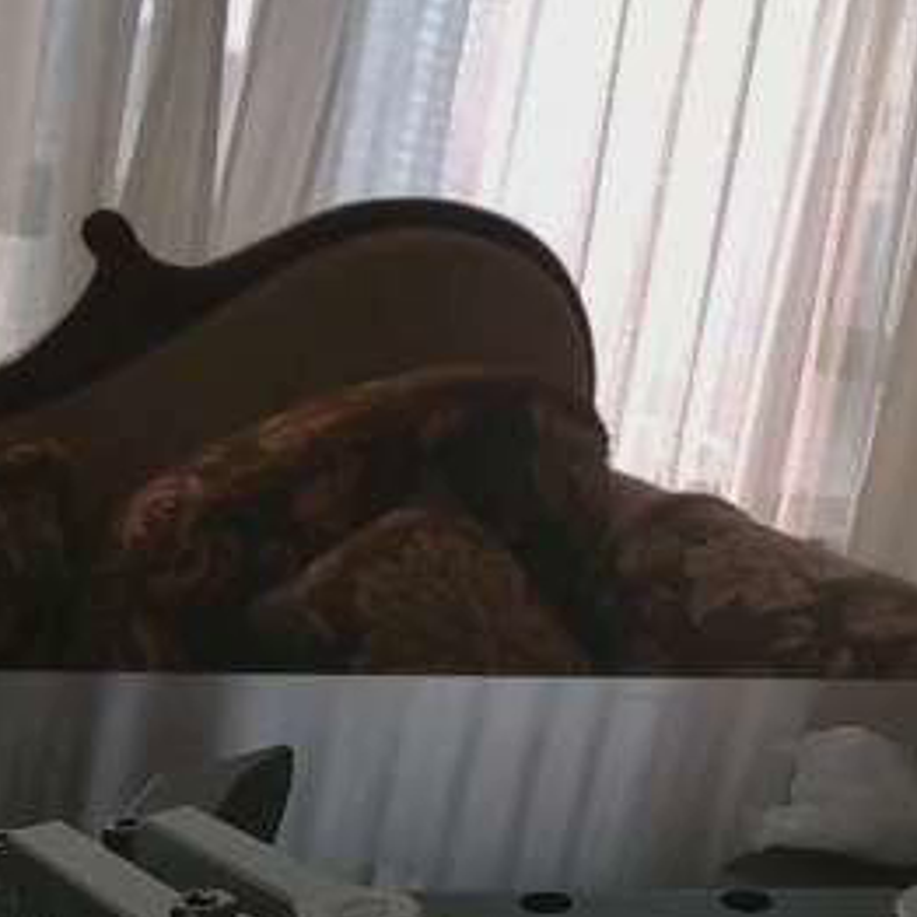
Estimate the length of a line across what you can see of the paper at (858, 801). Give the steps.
Actual size ≈ 5.0 cm
Edges: (851, 855), (869, 734)
Size in pixels = √((869 − 851)² + (855 − 734)²) = 122 px
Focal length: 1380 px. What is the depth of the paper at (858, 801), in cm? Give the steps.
Distance from the camera = focal length × actual size / size in pixels = 1380 × 5.0 / 122 = 56.6 cm
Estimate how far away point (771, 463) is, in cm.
329.2
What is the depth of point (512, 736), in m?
0.633
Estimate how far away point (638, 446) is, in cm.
303.3
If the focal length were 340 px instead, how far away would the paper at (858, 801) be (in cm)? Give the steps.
Distance from the camera = focal length × actual size / size in pixels = 340 × 5.0 / 122 = 13.9 cm
